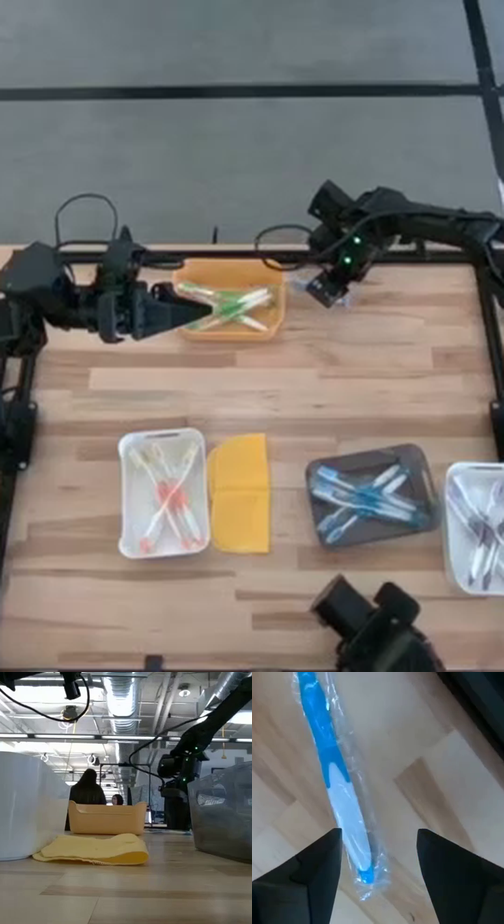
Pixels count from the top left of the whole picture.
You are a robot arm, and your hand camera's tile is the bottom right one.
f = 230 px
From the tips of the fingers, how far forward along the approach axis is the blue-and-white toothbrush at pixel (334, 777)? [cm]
1.5 cm.
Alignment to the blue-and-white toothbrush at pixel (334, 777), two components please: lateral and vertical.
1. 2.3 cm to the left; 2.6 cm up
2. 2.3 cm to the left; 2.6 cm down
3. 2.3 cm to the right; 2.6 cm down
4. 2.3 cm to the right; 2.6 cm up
1. 2.3 cm to the left; 2.6 cm up
